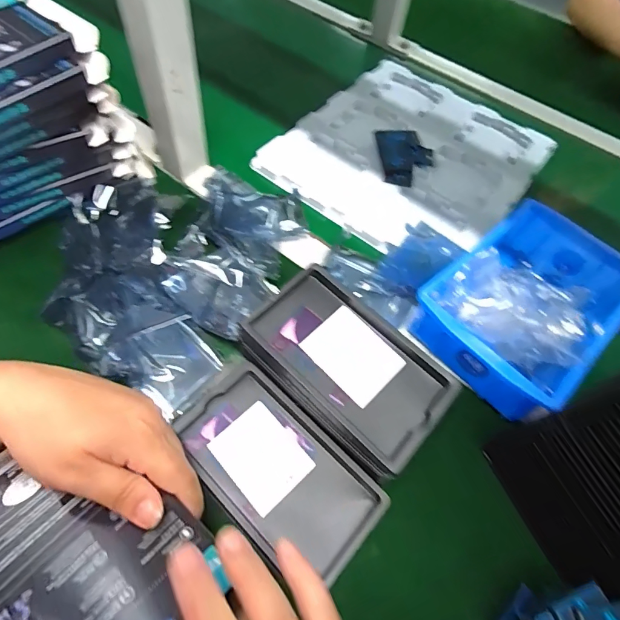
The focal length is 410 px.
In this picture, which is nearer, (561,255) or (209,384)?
(209,384)

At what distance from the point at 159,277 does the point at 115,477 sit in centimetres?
21.3

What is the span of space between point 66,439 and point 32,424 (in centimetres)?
2.1

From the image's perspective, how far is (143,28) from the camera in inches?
13.40

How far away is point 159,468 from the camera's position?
8.97 inches

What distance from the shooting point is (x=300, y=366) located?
324 millimetres

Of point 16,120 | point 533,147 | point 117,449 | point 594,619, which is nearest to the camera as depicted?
point 117,449

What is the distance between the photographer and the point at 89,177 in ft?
1.305

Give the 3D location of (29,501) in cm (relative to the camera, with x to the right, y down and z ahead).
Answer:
(-16.0, 10.9, 23.2)

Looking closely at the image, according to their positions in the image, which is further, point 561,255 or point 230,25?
point 230,25

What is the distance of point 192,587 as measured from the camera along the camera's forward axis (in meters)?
0.169

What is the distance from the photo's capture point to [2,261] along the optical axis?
1.296ft

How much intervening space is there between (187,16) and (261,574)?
0.405 m

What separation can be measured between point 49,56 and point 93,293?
197 millimetres

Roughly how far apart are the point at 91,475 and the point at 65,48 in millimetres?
320

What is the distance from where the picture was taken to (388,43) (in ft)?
2.260

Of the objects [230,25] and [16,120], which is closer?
[16,120]

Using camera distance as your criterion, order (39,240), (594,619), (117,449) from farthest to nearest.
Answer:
(39,240), (594,619), (117,449)

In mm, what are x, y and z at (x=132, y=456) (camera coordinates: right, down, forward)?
(-96, 79, 221)

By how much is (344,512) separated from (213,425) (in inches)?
4.88

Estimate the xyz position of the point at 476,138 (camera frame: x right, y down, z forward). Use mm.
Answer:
(233, -242, 573)

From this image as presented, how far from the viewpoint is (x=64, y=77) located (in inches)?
12.11

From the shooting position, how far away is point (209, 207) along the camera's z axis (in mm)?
423
